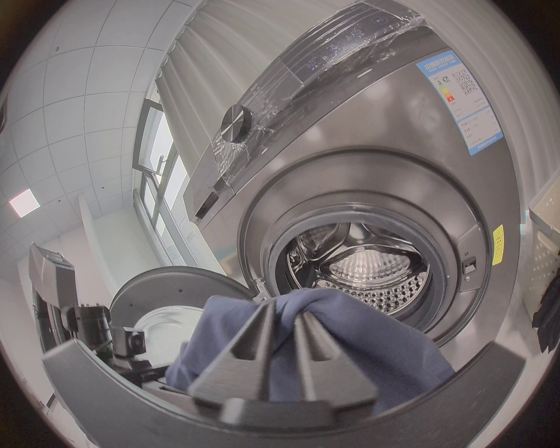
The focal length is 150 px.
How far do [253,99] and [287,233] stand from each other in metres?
0.215

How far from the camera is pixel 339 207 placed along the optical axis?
0.187 meters

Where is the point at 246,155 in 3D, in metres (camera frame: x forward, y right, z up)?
(0.218, -0.052, 0.106)

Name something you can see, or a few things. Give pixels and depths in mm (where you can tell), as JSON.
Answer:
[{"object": "drum", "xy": [362, 269], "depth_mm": 510}, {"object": "cloth", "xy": [373, 341]}]

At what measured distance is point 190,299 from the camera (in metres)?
0.276

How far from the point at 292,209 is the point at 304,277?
1.281 ft

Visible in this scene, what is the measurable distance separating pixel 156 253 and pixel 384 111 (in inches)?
165.16

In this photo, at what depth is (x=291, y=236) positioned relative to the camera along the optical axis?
24.3cm

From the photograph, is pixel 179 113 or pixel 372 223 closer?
pixel 372 223

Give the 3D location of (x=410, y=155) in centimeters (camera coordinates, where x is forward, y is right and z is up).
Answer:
(12.1, 13.9, 7.4)

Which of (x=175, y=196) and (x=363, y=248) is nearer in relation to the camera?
(x=363, y=248)

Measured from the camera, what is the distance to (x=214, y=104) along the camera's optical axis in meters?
0.818

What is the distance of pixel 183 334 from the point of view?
0.249 metres

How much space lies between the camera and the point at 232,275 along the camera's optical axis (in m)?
0.396

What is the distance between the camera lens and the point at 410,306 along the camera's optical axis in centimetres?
23.2

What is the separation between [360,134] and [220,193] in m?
0.255

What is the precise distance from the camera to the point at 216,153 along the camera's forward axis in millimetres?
254

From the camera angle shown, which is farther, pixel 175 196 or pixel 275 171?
pixel 175 196
